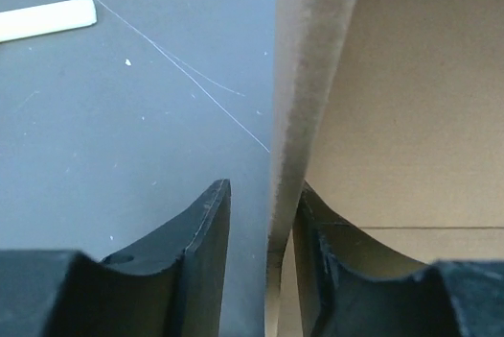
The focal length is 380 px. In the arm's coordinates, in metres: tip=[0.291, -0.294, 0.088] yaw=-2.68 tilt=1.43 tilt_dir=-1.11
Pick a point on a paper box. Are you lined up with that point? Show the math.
Paper box: pixel (417, 98)
Spot straight below the gripper: (258, 242)
Offset right in the picture ≈ 0.063 m
Offset up in the picture ≈ 0.031 m
Picture right, in the arm's axes = (cos(yaw), sin(yaw)) = (cos(-2.68), sin(-2.68)) = (-0.895, -0.445)
Picture up, in the arm's axes = (-sin(yaw), cos(yaw)) = (0.445, -0.895)
Move = offset right * picture right + offset up * picture up = 0.063 * (-0.895, -0.445) + 0.031 * (0.445, -0.895) = (-0.043, -0.056) m
Goal = tip + move = (0.291, -0.294) + (-0.043, -0.056) = (0.248, -0.350) m
Length of the move = sqrt((-0.043)^2 + (-0.056)^2) = 0.071 m
Lined up (within 0.02 m)? 0.071 >= 0.02, so no
